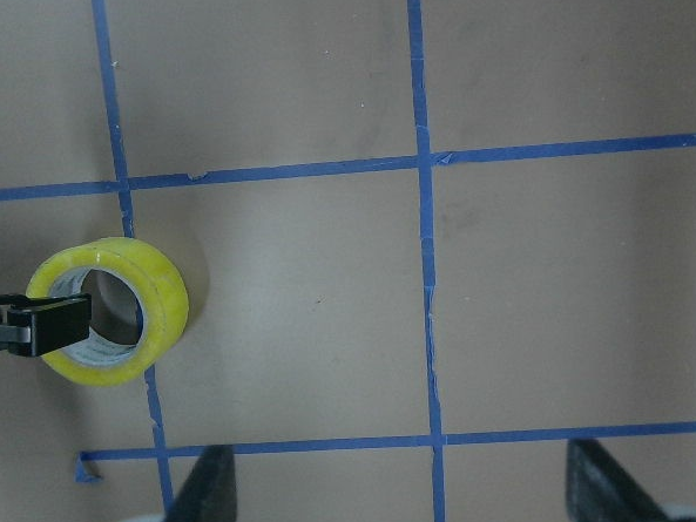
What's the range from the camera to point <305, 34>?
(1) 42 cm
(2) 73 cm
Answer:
1
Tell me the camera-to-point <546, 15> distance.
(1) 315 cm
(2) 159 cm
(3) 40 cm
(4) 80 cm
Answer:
3
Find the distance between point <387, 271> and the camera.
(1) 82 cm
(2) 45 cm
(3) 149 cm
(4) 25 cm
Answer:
2
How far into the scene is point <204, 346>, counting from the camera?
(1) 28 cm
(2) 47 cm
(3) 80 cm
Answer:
2
